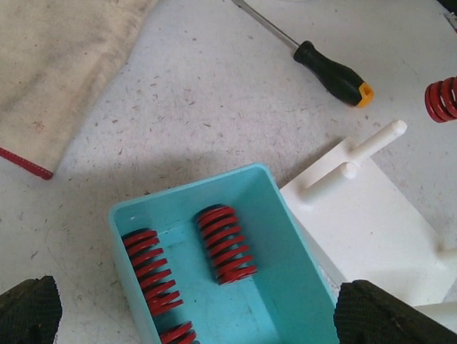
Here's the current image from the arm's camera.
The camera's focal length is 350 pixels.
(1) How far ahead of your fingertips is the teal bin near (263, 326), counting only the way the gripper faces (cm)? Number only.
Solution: 11.3
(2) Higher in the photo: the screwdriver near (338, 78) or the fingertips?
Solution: the screwdriver near (338, 78)
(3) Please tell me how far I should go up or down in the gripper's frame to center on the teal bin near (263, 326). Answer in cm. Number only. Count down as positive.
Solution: 13.8
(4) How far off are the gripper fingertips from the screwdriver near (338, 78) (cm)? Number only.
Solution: 35.1
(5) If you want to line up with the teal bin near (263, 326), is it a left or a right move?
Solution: right
